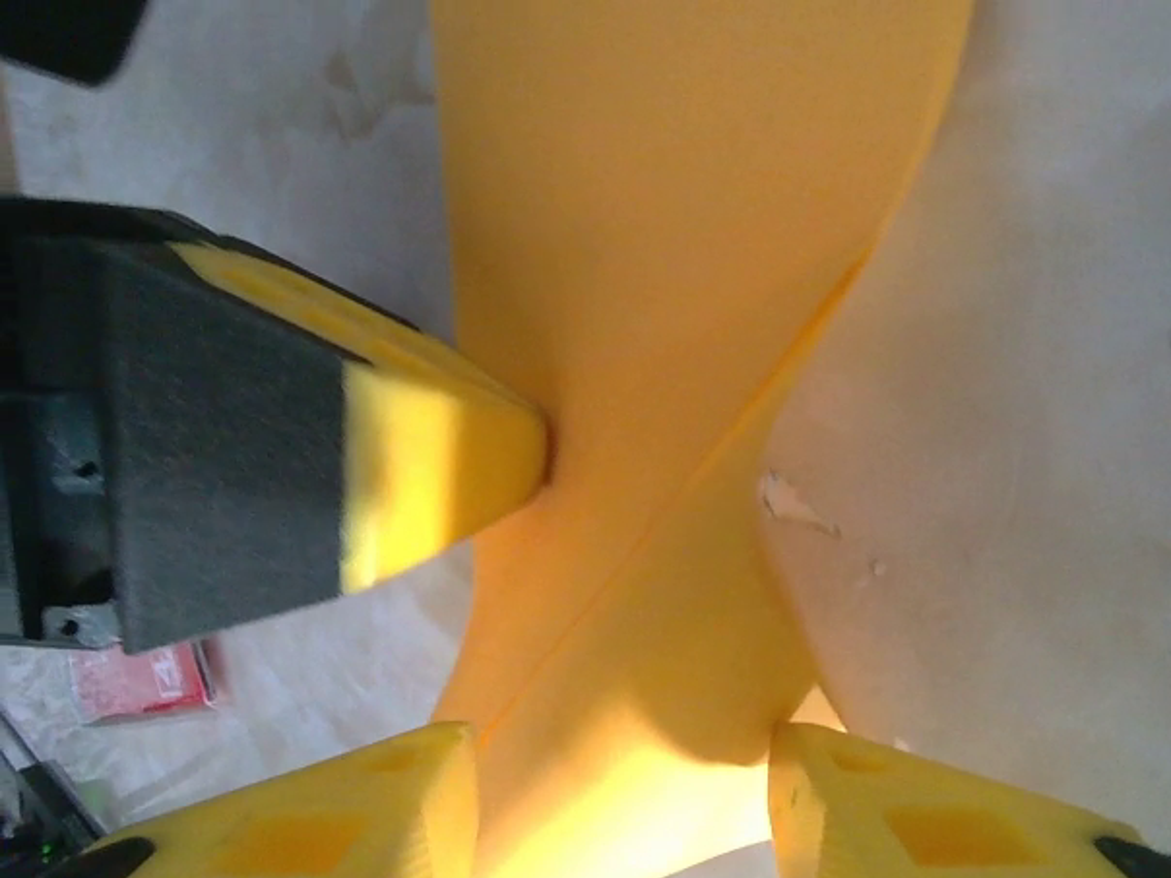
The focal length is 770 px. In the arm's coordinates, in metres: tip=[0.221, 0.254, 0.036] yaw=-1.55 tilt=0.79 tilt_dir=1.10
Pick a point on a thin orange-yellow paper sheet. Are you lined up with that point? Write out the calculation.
Thin orange-yellow paper sheet: at (679, 173)
Where the gripper would land, going straight down: (735, 700)
Error right in the image ≈ -0.012 m
Error up in the image ≈ 0.077 m
Image right, in the arm's axes = (cos(yaw), sin(yaw)) = (cos(-1.55), sin(-1.55)) = (0.021, -1.000)
Image up, in the arm's axes = (-sin(yaw), cos(yaw)) = (1.000, 0.021)
Move = error right × image right + error up × image up = -0.012 × (0.021, -1.000) + 0.077 × (1.000, 0.021) = (0.077, 0.014) m
Goal = tip + move = (0.221, 0.254) + (0.077, 0.014) = (0.298, 0.268) m
Distance to move = √(0.077² + 0.014²) = 0.078 m
Lined up (within 0.02 m)? 0.078 ≥ 0.02, so no
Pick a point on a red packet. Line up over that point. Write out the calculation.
Red packet: at (119, 687)
Where the gripper would land, going straight down: (735, 700)
Error right in the image ≈ -0.270 m
Error up in the image ≈ -0.066 m
Image right, in the arm's axes = (cos(yaw), sin(yaw)) = (cos(-1.55), sin(-1.55)) = (0.021, -1.000)
Image up, in the arm's axes = (-sin(yaw), cos(yaw)) = (1.000, 0.021)
Move = error right × image right + error up × image up = -0.270 × (0.021, -1.000) + (-0.066) × (1.000, 0.021) = (-0.072, 0.269) m
Goal = tip + move = (0.221, 0.254) + (-0.072, 0.269) = (0.149, 0.523) m
Distance to move = √((-0.072)² + 0.269²) = 0.278 m
Lined up before moving (within 0.02 m)? 0.278 ≥ 0.02, so no
